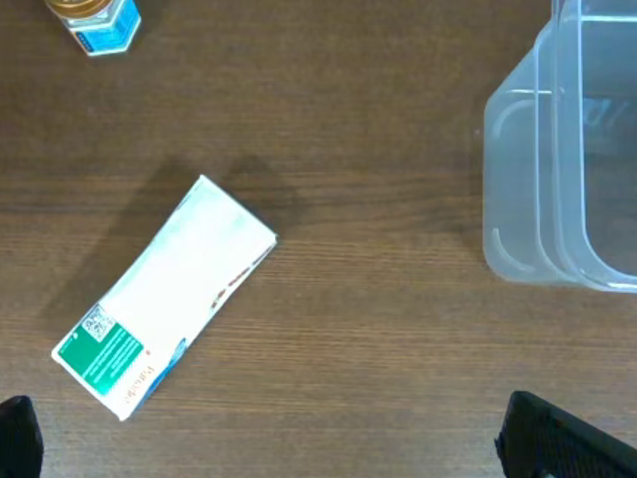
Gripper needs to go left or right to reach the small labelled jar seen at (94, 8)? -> left
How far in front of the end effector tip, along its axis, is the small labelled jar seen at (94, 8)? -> about 8.2 in
